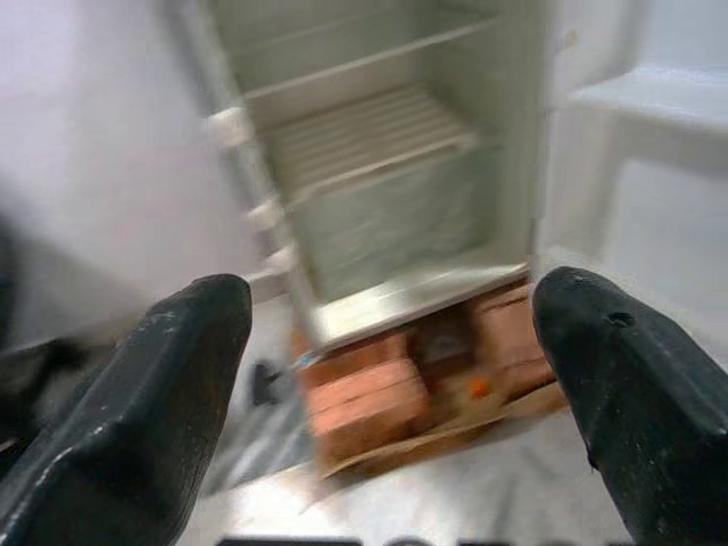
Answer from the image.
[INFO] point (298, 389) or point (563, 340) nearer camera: Point (563, 340).
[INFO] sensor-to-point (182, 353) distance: 6.6 centimetres.
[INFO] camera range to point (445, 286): 84.2 centimetres.
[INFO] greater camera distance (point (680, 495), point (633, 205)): Point (633, 205).
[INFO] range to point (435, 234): 85.0 centimetres.
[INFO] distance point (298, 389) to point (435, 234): 45.6 centimetres.
